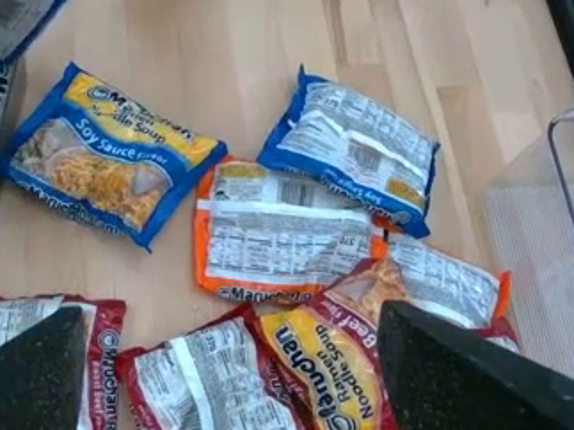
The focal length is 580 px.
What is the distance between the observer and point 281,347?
40.8 cm

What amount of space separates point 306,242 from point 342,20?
248mm

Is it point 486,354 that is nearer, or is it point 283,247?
point 486,354

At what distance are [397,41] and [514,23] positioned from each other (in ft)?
0.429

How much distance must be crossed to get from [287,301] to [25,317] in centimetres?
19.5

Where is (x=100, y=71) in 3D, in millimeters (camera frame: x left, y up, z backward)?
(163, 126, -486)

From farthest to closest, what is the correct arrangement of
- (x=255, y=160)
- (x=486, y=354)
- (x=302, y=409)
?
(x=255, y=160) → (x=302, y=409) → (x=486, y=354)

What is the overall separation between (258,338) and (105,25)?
0.310 m

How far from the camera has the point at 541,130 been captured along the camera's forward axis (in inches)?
23.32

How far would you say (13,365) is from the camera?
7.1 cm

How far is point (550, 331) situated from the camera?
51.7 cm

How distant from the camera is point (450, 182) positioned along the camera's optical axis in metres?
0.545

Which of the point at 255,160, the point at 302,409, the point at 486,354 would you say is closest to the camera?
the point at 486,354

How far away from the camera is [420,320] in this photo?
0.102 meters

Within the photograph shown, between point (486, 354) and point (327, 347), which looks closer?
point (486, 354)

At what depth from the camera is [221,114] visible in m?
0.504

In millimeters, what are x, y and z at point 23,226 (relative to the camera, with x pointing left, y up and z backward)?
(205, -8, -420)

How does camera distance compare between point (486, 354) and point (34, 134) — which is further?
point (34, 134)

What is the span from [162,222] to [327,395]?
6.79 inches

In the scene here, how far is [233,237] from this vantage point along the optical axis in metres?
0.440

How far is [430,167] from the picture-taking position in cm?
50.0

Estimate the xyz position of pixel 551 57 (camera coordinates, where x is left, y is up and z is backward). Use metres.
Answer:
(-0.254, 0.154, -0.629)

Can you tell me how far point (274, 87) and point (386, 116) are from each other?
0.102 metres
